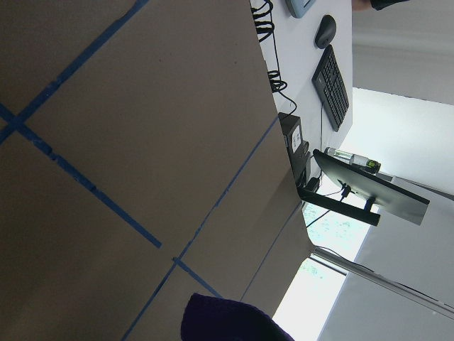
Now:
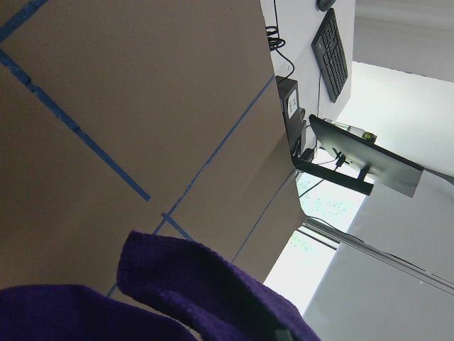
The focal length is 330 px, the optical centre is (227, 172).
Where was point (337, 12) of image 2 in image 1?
[335, 48]
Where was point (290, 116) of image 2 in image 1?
[294, 151]
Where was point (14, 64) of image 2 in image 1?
[37, 137]
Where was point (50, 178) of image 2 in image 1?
[67, 237]
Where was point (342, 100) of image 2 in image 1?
[344, 128]
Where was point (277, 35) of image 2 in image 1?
[279, 78]
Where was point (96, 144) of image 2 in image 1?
[111, 200]
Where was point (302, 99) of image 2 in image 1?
[305, 132]
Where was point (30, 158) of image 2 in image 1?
[50, 221]
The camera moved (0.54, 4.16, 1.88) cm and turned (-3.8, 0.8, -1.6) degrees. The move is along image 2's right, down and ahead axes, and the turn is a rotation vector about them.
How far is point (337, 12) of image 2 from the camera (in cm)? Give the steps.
Same point in image 1: (335, 48)
Lens distortion: small
Corrected for the turn = (335, 48) rotated by (3.8, -0.8, 1.6) degrees = (337, 26)
Shift in y = 26 - 12 = 14 px
Pixels from centre = 26 - 172 = -146 px
Depth = (focal length × move down - pixels from centre × move ahead) / shift = (330 × 4.16 - (-146) × 1.88) / 14 = (1372.8 - (-274.48)) / 14 = 1647.28 / 14 = 117.7 cm
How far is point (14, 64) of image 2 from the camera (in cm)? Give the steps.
Same point in image 1: (37, 137)
Lens distortion: small
Corrected for the turn = (37, 137) rotated by (3.8, -0.8, 1.6) degrees = (30, 109)
Shift in y = 109 - 64 = 45 px
Pixels from centre = 109 - 172 = -63 px
Depth = (focal length × move down - pixels from centre × move ahead) / shift = (330 × 4.16 - (-63) × 1.88) / 45 = (1372.8 - (-118.44)) / 45 = 1491.24 / 45 = 33.1 cm
